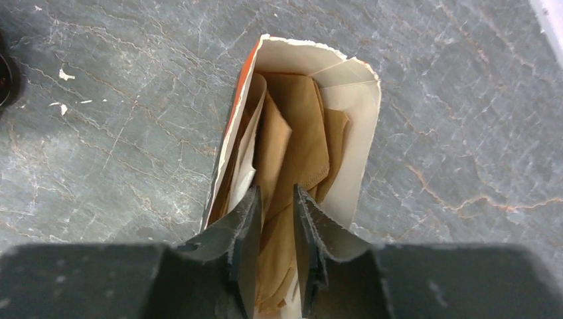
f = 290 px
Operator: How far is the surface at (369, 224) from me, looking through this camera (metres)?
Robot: 0.282 metres.
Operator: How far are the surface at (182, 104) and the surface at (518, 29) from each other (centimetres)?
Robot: 31.5 centimetres.
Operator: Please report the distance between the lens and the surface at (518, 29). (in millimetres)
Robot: 268 millimetres.
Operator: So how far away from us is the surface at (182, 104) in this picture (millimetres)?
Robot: 230 millimetres.
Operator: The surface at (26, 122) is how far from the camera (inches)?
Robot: 8.4 inches.
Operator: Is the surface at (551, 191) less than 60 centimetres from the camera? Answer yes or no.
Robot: Yes.
